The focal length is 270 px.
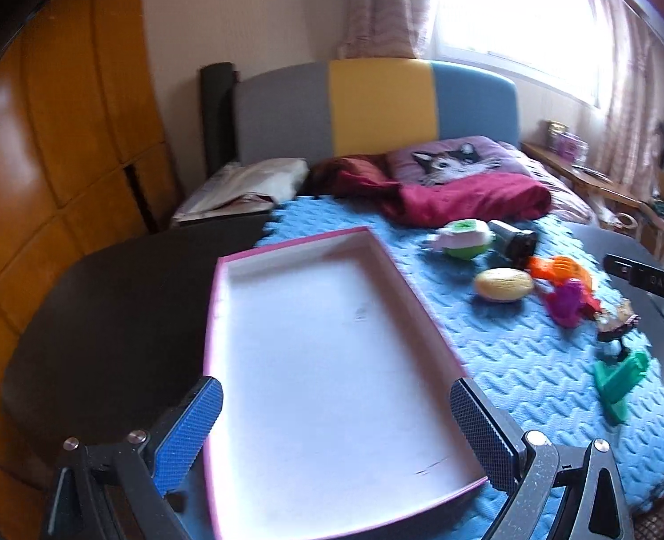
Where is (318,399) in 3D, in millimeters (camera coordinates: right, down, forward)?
(-11, 102, 199)

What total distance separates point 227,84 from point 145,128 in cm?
46.1

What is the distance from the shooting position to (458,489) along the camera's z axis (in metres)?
0.13

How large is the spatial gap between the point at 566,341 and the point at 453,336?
0.471ft

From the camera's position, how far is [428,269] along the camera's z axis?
316mm

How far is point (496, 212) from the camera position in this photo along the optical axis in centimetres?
37.9

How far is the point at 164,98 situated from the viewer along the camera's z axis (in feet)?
3.31

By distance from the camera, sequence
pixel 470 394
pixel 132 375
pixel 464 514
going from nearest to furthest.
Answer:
pixel 470 394, pixel 464 514, pixel 132 375

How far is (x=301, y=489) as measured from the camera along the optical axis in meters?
0.14

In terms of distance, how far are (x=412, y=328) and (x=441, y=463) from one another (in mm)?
129

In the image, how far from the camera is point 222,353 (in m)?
0.23

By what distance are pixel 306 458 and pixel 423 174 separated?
772 mm

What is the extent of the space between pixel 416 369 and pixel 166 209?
1.37 meters

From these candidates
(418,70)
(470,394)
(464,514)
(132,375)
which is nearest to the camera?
(470,394)

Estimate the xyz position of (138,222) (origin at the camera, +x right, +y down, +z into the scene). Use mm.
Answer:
(-853, -232, 973)

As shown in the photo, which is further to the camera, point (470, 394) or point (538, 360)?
point (538, 360)

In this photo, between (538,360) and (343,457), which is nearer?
(343,457)

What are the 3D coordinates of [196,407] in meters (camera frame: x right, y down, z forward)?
(-0.050, 0.049, 0.081)

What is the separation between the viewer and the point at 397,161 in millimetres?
840

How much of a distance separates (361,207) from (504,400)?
1.202 feet

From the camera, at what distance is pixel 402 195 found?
400 millimetres

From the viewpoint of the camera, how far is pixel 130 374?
0.24 metres

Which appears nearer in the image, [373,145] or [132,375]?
[132,375]
